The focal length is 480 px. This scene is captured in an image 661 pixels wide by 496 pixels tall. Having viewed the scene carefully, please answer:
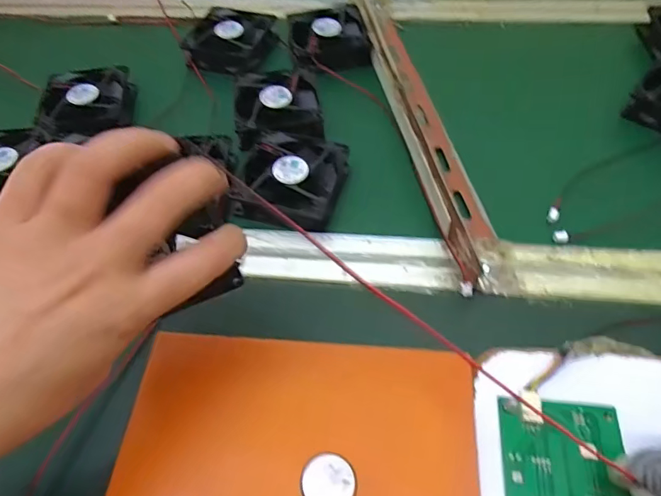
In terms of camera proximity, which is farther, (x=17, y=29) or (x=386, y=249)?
(x=17, y=29)

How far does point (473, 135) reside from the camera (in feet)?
1.892

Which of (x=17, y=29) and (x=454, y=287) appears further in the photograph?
(x=17, y=29)

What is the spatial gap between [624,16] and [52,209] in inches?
22.74

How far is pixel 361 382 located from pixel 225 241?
5.12 inches

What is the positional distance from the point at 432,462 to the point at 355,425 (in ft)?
0.154

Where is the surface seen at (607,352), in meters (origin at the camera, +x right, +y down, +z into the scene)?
(0.171, 0.064, 0.295)

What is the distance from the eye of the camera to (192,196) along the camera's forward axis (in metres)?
0.206

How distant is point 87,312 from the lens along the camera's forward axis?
0.184 m

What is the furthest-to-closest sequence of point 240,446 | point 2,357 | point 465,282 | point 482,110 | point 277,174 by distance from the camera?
point 482,110
point 277,174
point 465,282
point 240,446
point 2,357

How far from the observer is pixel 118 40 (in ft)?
2.324

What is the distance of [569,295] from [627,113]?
0.211 m

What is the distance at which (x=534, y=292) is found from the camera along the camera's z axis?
1.113ft

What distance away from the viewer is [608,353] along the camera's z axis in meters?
0.295

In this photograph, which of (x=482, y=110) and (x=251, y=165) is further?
(x=482, y=110)

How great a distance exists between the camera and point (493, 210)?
22.79 inches

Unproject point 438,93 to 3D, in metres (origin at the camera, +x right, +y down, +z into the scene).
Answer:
(0.130, -0.186, 0.579)

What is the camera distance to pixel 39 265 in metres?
0.178

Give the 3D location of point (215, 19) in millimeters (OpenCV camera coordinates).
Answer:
(-124, -247, 517)

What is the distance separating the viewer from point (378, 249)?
365 millimetres

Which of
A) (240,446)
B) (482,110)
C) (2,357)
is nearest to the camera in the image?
(2,357)

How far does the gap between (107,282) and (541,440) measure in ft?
0.786

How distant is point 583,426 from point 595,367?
0.040 meters
